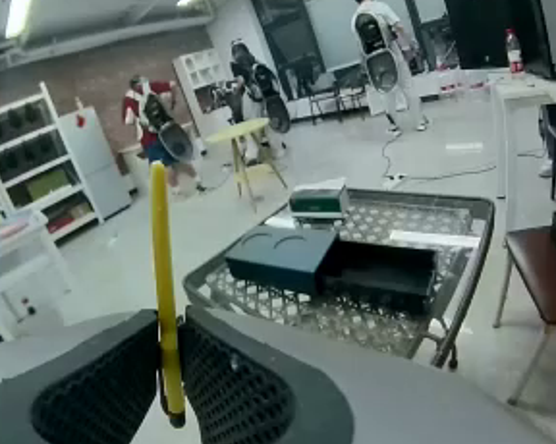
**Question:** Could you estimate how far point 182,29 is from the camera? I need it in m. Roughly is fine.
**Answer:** From the lens, point 182,29 is about 4.47m away.

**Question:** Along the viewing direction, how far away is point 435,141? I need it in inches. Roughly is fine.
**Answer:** The distance from the camera to point 435,141 is 111in.

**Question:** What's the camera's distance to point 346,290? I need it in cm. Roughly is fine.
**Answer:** The range from the camera to point 346,290 is 62cm.

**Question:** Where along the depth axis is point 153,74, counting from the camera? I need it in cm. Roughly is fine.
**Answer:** The depth of point 153,74 is 414cm.

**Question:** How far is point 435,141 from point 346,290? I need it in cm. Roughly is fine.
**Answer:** The vector from point 435,141 to point 346,290 has a length of 275cm.

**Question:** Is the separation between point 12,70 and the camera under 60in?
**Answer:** no

